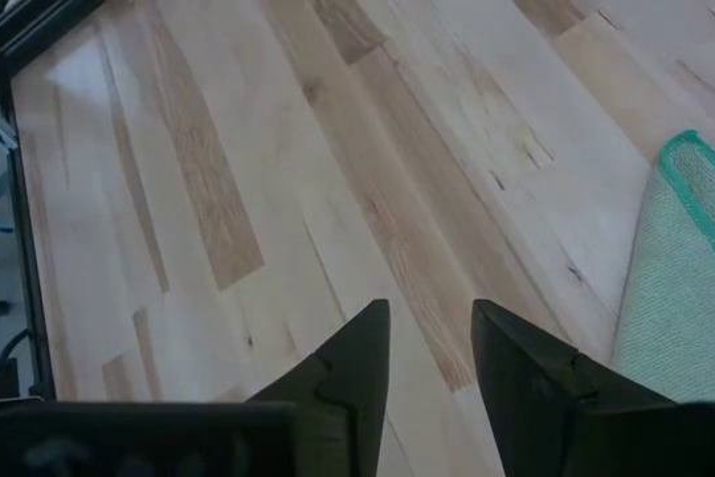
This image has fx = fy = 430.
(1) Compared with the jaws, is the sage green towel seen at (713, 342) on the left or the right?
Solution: Right
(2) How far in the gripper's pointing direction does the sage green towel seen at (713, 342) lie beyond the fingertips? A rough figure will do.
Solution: Around 0.10 m
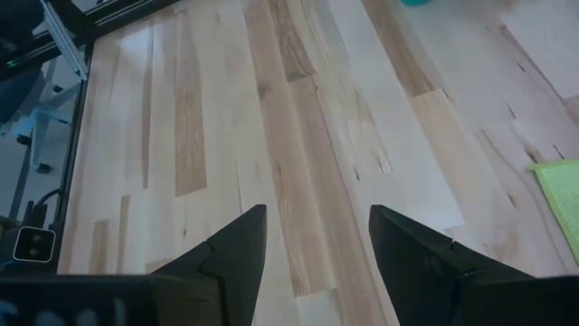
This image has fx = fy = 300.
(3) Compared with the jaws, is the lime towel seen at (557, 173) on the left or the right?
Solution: Right
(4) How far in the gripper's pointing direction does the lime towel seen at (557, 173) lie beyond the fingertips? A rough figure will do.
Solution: Around 0.15 m
